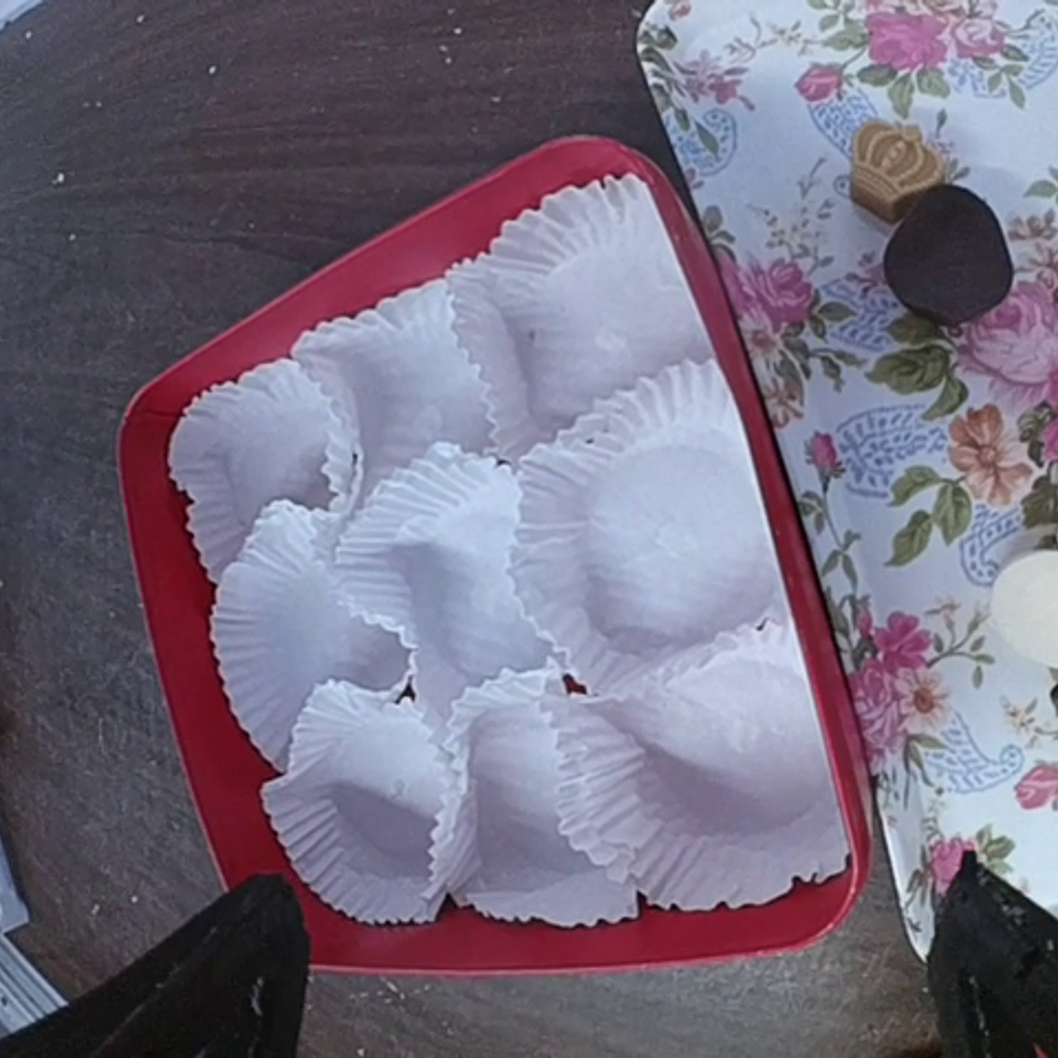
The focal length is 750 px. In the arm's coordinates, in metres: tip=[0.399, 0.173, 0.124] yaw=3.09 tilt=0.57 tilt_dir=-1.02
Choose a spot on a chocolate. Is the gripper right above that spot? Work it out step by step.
Chocolate: at (946, 250)
Spot straight below the gripper: (753, 741)
Gap right in the picture ≈ 0.056 m
Gap up in the picture ≈ 0.121 m
Picture right, in the arm's axes = (cos(yaw), sin(yaw)) = (cos(3.09), sin(3.09)) = (-0.999, 0.052)
Picture up, in the arm's axes = (-sin(yaw), cos(yaw)) = (-0.052, -0.999)
Move = gap right × picture right + gap up × picture up = 0.056 × (-0.999, 0.052) + 0.121 × (-0.052, -0.999) = (-0.062, -0.118) m
Target = tip + move = (0.399, 0.173) + (-0.062, -0.118) = (0.337, 0.055) m
Distance to move = √((-0.062)² + (-0.118)²) = 0.133 m
Lined up (within 0.02 m)? 0.133 ≥ 0.02, so no
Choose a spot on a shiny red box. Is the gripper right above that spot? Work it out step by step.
Shiny red box: at (153, 444)
Spot straight below the gripper: (753, 741)
Gap right in the picture ≈ -0.183 m
Gap up in the picture ≈ 0.090 m
Picture right, in the arm's axes = (cos(yaw), sin(yaw)) = (cos(3.09), sin(3.09)) = (-0.999, 0.052)
Picture up, in the arm's axes = (-sin(yaw), cos(yaw)) = (-0.052, -0.999)
Move = gap right × picture right + gap up × picture up = -0.183 × (-0.999, 0.052) + 0.090 × (-0.052, -0.999) = (0.178, -0.099) m
Target = tip + move = (0.399, 0.173) + (0.178, -0.099) = (0.577, 0.074) m
Distance to move = √(0.178² + (-0.099)²) = 0.204 m
Lined up (within 0.02 m)? 0.204 ≥ 0.02, so no
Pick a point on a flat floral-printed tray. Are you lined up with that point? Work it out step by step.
Flat floral-printed tray: at (882, 397)
Spot straight below the gripper: (753, 741)
Gap right in the picture ≈ 0.036 m
Gap up in the picture ≈ 0.089 m
Picture right, in the arm's axes = (cos(yaw), sin(yaw)) = (cos(3.09), sin(3.09)) = (-0.999, 0.052)
Picture up, in the arm's axes = (-sin(yaw), cos(yaw)) = (-0.052, -0.999)
Move = gap right × picture right + gap up × picture up = 0.036 × (-0.999, 0.052) + 0.089 × (-0.052, -0.999) = (-0.041, -0.087) m
Target = tip + move = (0.399, 0.173) + (-0.041, -0.087) = (0.358, 0.086) m
Distance to move = √((-0.041)² + (-0.087)²) = 0.096 m
Lined up (within 0.02 m)? 0.096 ≥ 0.02, so no
